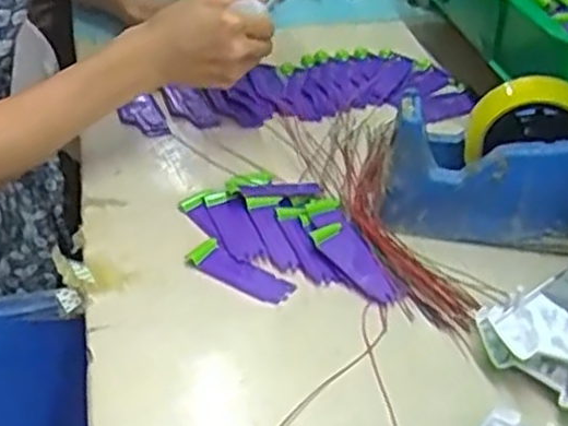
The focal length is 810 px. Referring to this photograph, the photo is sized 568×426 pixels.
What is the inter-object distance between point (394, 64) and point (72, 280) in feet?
1.410

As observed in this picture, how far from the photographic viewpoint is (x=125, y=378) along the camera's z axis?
1.648ft

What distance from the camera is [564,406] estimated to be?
0.490 m

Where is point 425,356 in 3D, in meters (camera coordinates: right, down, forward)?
(0.094, 0.095, 0.534)

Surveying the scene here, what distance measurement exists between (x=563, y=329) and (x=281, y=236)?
8.31 inches

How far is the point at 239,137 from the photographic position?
0.736m

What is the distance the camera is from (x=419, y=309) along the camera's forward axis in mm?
564

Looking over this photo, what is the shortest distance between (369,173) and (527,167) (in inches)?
5.51

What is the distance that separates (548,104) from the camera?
588 mm

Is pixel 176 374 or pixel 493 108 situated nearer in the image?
pixel 176 374

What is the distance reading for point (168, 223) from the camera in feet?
2.046

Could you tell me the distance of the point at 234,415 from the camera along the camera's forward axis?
482mm

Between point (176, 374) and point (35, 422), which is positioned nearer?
point (176, 374)

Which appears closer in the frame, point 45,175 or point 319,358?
point 319,358

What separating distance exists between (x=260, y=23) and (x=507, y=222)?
0.827 ft

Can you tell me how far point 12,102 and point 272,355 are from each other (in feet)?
0.871

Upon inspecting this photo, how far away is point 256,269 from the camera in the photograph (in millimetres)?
587

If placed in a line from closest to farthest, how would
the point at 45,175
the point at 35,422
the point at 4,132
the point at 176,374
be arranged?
the point at 176,374
the point at 4,132
the point at 35,422
the point at 45,175

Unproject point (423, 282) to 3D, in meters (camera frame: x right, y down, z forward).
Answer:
(0.100, 0.050, 0.582)

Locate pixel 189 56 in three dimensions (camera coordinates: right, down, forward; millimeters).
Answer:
(-72, -120, 620)

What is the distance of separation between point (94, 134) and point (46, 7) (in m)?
0.625

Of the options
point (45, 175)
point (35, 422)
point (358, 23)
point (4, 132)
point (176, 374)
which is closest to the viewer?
point (176, 374)

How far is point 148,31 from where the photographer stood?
0.634 metres
